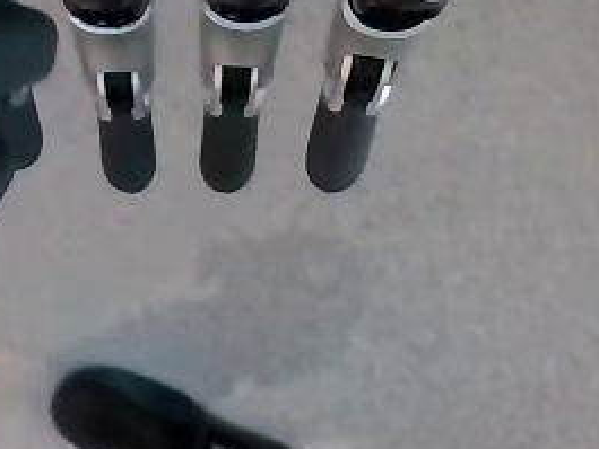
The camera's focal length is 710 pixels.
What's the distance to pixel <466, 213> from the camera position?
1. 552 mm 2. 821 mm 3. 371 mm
1. 552 mm
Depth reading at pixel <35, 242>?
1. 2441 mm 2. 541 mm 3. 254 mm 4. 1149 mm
2. 541 mm
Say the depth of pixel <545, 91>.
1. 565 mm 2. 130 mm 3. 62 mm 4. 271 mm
1. 565 mm
